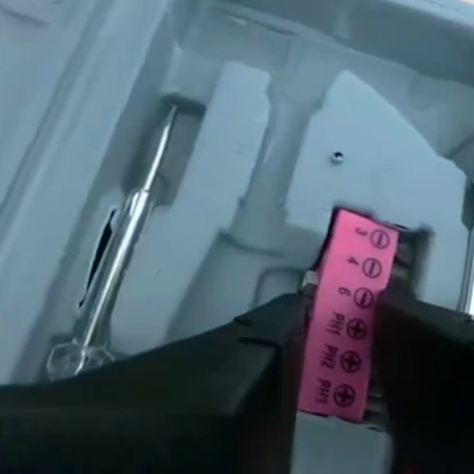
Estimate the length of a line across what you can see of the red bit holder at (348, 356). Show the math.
Physical size ≈ 4.6 cm
Edges: (326, 415), (365, 215)
Size in the image = √((365 − 326)² + (415 − 215)²) = 204 px
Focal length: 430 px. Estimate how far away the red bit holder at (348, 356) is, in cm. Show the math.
Depth = focal length × physical size ÷ size in the image = 430 × 4.6 ÷ 204 = 9.7 cm
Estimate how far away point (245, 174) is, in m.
0.103
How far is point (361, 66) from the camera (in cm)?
11.9
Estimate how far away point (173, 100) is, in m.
0.111
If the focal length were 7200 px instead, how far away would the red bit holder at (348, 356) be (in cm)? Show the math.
Depth = focal length × physical size ÷ size in the image = 7200 × 4.6 ÷ 204 = 162.4 cm
